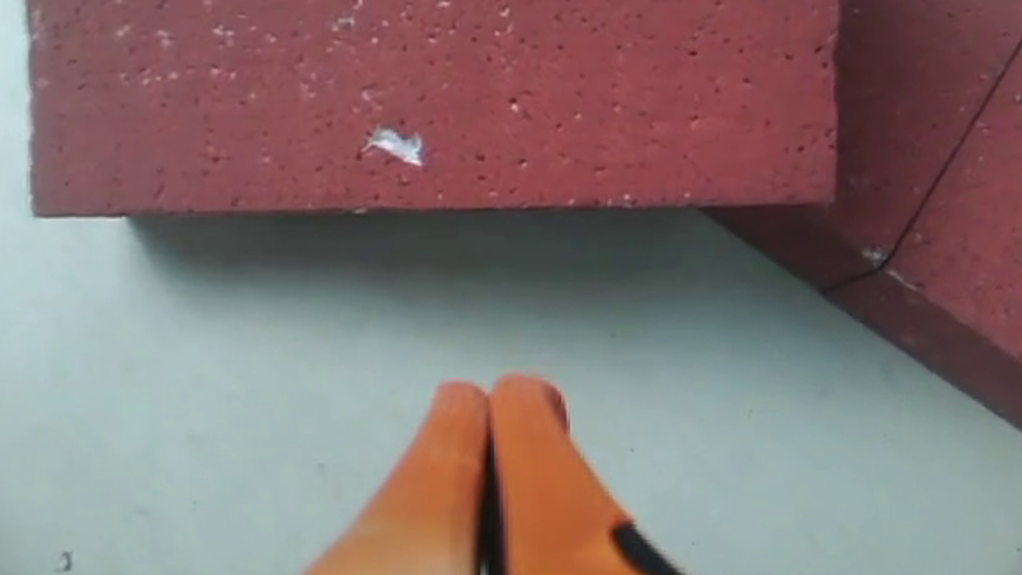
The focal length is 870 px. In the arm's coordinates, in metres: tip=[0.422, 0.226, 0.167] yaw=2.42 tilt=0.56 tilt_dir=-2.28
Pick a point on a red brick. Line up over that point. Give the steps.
Red brick: pixel (968, 295)
Spot straight below the gripper: (487, 411)
Offset right in the picture: about 0.148 m
Offset up in the picture: about 0.038 m
Picture right, in the arm's axes = (cos(yaw), sin(yaw)) = (cos(2.42), sin(2.42)) = (-0.751, 0.661)
Picture up, in the arm's axes = (-sin(yaw), cos(yaw)) = (-0.661, -0.751)
Move = offset right * picture right + offset up * picture up = 0.148 * (-0.751, 0.661) + 0.038 * (-0.661, -0.751) = (-0.136, 0.069) m
Goal = tip + move = (0.422, 0.226) + (-0.136, 0.069) = (0.286, 0.295) m
Distance to move = sqrt((-0.136)^2 + 0.069^2) = 0.153 m
Lined up before the move (within 0.02 m)? 0.153 >= 0.02, so no
